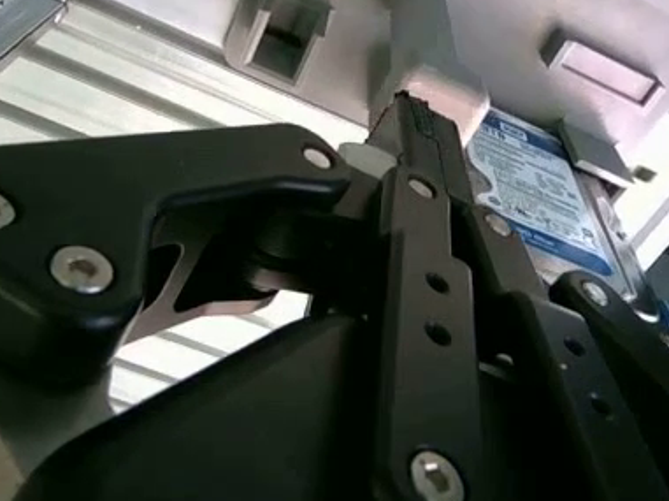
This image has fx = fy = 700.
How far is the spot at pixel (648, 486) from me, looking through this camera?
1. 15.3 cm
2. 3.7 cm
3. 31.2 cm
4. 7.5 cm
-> 4
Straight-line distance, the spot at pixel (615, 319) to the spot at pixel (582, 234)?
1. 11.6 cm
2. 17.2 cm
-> 2
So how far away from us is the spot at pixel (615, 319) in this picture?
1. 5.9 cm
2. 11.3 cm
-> 2
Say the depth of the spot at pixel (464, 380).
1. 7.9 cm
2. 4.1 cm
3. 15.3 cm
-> 1
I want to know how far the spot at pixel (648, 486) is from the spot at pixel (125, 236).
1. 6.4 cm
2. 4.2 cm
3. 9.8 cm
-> 1
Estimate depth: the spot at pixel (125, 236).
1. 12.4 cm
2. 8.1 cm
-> 2
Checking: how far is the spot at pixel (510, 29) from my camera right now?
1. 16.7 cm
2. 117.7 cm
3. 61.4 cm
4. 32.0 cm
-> 4
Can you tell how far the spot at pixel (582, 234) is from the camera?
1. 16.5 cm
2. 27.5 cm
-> 2
